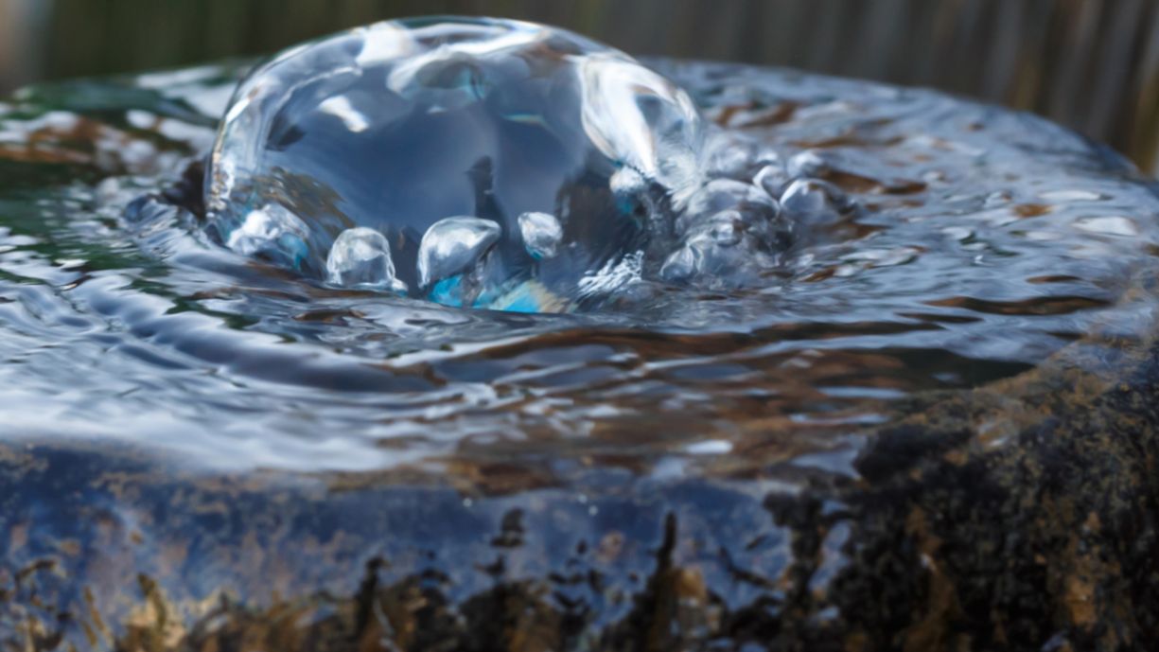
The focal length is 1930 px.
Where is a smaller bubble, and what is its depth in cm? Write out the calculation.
Position in the image: (456, 259)
Edges: (437, 302), (473, 217)
Size in pixels = √((473 − 437)² + (302 − 217)²) = 92 px
Physical size ≈ 1.8 cm
Depth = focal length × physical size ÷ size in pixels = 1930 × 1.8 ÷ 92 = 37.8 cm
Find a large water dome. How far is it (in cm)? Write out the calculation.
Position in the image: (453, 162)
Edges: (210, 162), (696, 162)
Size in pixels = 696 − 210 = 486 px
Physical size ≈ 10.0 cm
Depth = focal length × physical size ÷ size in pixels = 1930 × 10.0 ÷ 486 = 39.7 cm
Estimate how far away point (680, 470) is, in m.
0.28
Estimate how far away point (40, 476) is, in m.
0.28
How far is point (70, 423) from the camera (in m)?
0.29
